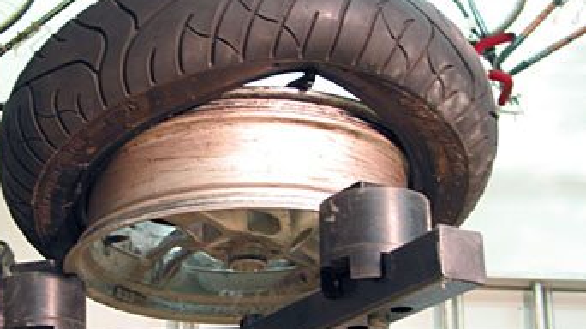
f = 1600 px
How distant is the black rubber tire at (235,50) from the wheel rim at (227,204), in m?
0.203

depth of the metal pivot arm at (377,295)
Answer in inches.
75.0

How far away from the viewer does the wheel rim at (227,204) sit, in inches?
83.2

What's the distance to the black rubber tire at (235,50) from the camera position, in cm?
208.9

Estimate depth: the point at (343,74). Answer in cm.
213.4

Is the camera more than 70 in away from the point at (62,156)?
yes

